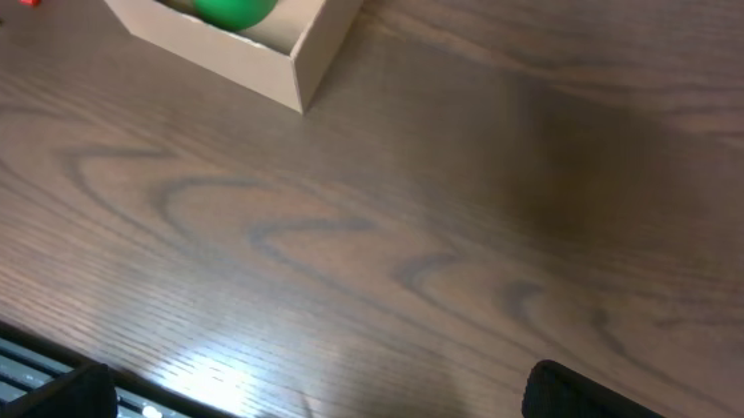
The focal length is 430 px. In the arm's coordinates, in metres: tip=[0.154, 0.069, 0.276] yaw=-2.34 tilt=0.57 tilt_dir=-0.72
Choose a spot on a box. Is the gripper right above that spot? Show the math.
Box: pixel (272, 57)
Spot straight below the gripper: (329, 324)
Error right in the picture ≈ -0.041 m
Error up in the picture ≈ 0.196 m
Picture right, in the arm's axes = (cos(yaw), sin(yaw)) = (cos(-2.34), sin(-2.34)) = (-0.696, -0.718)
Picture up, in the arm's axes = (-sin(yaw), cos(yaw)) = (0.718, -0.696)
Move = error right × picture right + error up × picture up = -0.041 × (-0.696, -0.718) + 0.196 × (0.718, -0.696) = (0.169, -0.107) m
Goal = tip + move = (0.154, 0.069) + (0.169, -0.107) = (0.323, -0.038) m
Distance to move = √(0.169² + (-0.107)²) = 0.200 m
Lined up (within 0.02 m)? 0.200 ≥ 0.02, so no
